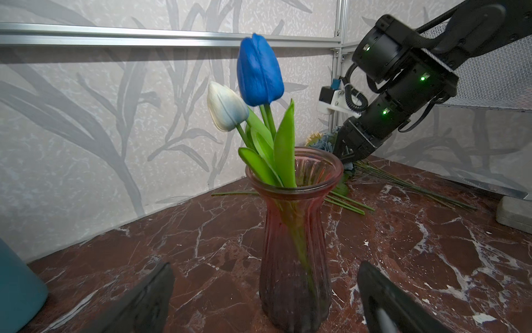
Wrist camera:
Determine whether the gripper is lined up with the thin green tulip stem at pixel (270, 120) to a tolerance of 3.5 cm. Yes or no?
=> No.
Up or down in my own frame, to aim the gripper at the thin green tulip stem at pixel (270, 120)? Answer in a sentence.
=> To aim directly at the thin green tulip stem at pixel (270, 120), the end effector must shift, in its own frame, up.
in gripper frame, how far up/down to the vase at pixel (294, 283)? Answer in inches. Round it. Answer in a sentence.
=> The gripper's vertical error to the vase at pixel (294, 283), expressed in its own frame, is 5 in down.
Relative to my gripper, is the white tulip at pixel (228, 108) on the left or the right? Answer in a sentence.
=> Relative to my fingers, the white tulip at pixel (228, 108) is on my left.
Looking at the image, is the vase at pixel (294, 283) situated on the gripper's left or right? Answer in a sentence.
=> With the gripper as reference, the vase at pixel (294, 283) sits to the right.
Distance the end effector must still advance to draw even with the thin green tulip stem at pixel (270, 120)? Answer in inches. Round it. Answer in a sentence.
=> Only counting the approach direction, the thin green tulip stem at pixel (270, 120) is forward of the fingertip plane by 3 in.
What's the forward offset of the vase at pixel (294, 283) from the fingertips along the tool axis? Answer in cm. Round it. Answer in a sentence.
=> The remaining forward travel before the fingers are even with the vase at pixel (294, 283) is 7 cm.
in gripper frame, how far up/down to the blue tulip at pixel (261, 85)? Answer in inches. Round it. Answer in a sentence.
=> For the arm to point straight at the blue tulip at pixel (261, 85), its up/down shift in the gripper's frame is 3 in up.
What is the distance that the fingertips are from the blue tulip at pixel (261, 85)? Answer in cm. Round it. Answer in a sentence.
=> Measured from the fingertips, the blue tulip at pixel (261, 85) is 10 cm away.
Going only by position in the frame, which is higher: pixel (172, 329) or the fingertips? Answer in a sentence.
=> The fingertips are higher in the frame.
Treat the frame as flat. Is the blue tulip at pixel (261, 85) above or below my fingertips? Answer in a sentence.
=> The blue tulip at pixel (261, 85) appears above the fingertips in the frame.
